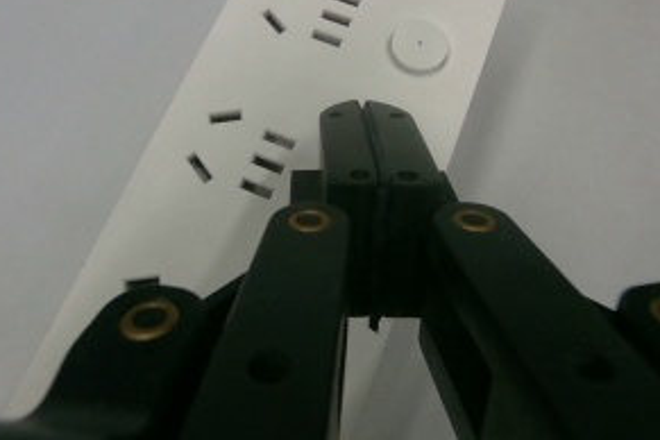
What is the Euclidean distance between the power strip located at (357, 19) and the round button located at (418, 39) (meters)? 0.017 metres
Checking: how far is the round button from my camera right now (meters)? 0.125 metres
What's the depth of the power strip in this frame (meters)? 0.128 metres
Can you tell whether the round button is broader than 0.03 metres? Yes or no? No
